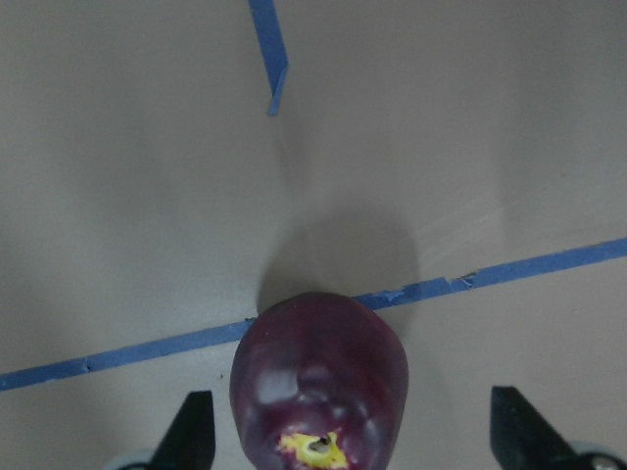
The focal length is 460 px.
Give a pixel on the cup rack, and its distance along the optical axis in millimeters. I don't see the cup rack anywhere in the frame.
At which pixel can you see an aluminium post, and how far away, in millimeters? This photo doesn't show any aluminium post.
